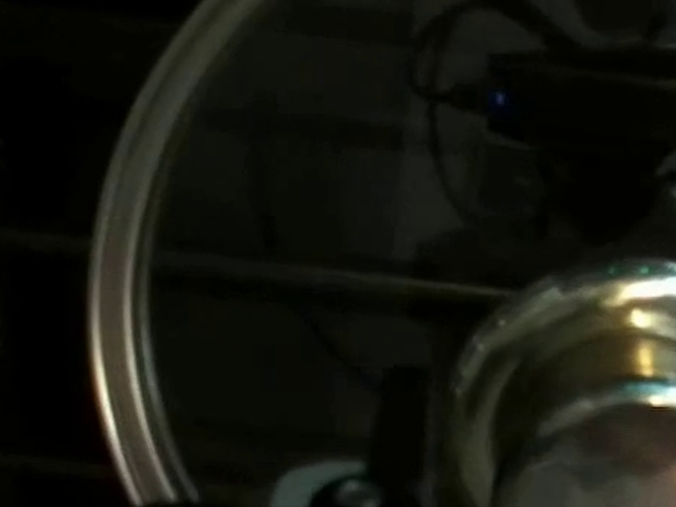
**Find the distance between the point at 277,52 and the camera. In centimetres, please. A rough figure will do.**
Roughly 22 cm.

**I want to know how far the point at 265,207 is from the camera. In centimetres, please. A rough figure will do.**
Roughly 23 cm.

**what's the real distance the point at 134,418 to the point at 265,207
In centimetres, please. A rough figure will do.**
Roughly 5 cm.

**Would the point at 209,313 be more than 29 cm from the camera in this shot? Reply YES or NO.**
NO.

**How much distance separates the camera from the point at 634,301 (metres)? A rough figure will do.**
Roughly 0.16 m.

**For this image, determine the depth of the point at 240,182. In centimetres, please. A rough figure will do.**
Roughly 22 cm.

